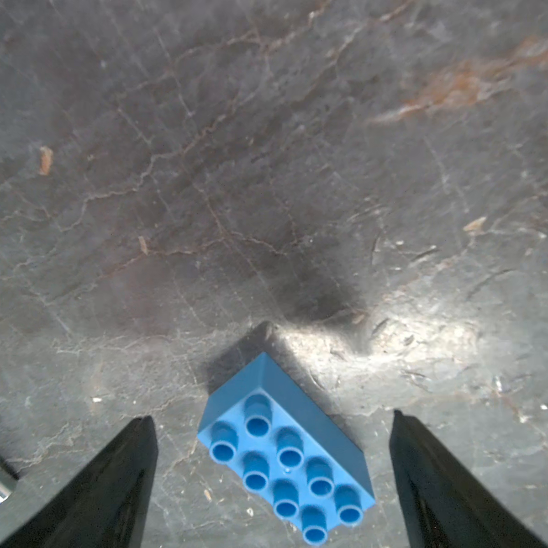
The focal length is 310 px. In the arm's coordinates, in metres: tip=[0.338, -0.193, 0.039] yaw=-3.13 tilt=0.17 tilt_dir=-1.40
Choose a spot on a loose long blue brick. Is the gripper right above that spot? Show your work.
Loose long blue brick: pixel (286, 464)
Going straight down, the gripper lands at: (268, 428)
Gap right in the image ≈ 0.006 m
Gap up in the image ≈ -0.013 m
Image right, in the arm's axes = (cos(yaw), sin(yaw)) = (cos(-3.13), sin(-3.13)) = (-1.000, -0.012)
Image up, in the arm's axes = (-sin(yaw), cos(yaw)) = (0.012, -1.000)
Move = gap right × image right + gap up × image up = 0.006 × (-1.000, -0.012) + (-0.013) × (0.012, -1.000) = (-0.006, 0.013) m
Goal = tip + move = (0.338, -0.193) + (-0.006, 0.013) = (0.332, -0.180) m
Length of the move = √((-0.006)² + 0.013²) = 0.014 m
Lined up (within 0.02 m)? 0.014 < 0.02, so yes
